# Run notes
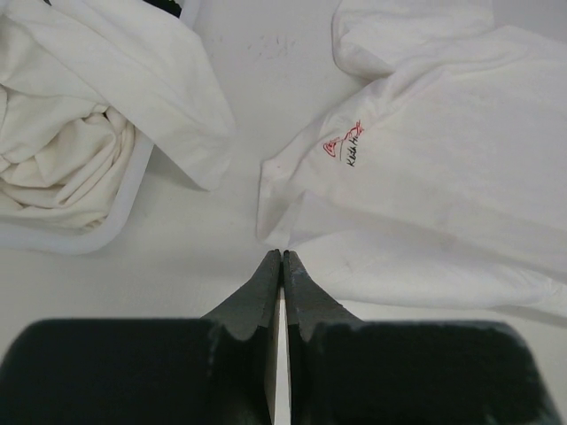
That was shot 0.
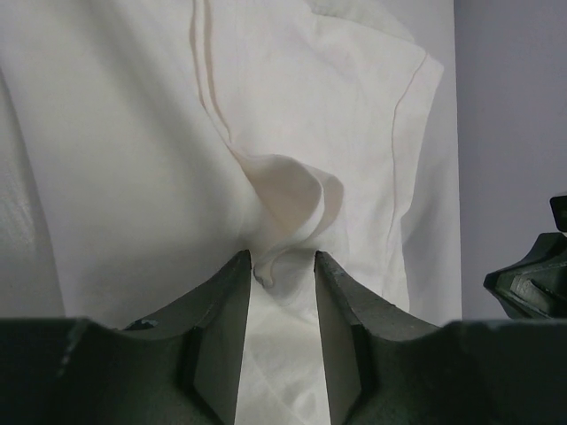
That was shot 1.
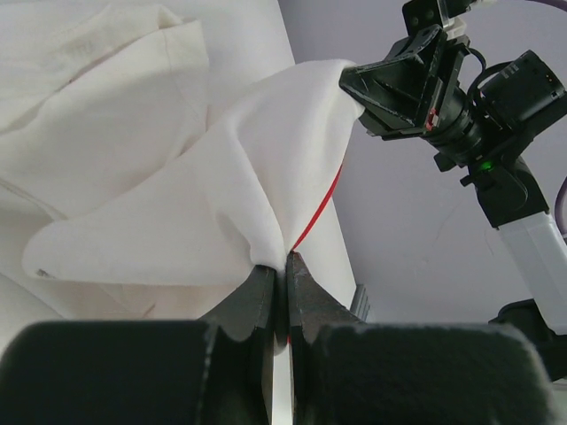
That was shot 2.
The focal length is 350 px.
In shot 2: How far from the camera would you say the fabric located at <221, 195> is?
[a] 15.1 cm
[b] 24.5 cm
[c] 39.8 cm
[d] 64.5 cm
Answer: [a] 15.1 cm
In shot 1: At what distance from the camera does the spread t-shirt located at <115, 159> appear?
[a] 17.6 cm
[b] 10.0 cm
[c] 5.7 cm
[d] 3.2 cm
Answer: [b] 10.0 cm
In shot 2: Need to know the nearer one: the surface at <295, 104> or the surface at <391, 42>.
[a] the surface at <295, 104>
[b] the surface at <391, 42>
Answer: [a] the surface at <295, 104>
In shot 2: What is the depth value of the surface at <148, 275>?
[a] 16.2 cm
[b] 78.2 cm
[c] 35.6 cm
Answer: [a] 16.2 cm
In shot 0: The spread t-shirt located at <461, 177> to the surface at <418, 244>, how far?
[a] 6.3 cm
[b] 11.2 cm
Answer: [b] 11.2 cm
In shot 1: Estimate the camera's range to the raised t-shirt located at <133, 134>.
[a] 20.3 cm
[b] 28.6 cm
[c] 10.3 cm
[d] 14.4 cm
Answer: [c] 10.3 cm
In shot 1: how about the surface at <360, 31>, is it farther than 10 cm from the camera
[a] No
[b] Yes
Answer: [b] Yes
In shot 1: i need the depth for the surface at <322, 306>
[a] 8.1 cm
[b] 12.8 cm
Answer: [b] 12.8 cm
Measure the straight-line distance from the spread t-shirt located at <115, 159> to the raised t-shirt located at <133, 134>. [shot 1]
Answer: 0.9 cm
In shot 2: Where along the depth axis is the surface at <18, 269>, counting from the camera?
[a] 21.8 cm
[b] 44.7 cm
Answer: [a] 21.8 cm
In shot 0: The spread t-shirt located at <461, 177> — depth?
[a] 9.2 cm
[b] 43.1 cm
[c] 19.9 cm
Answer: [b] 43.1 cm
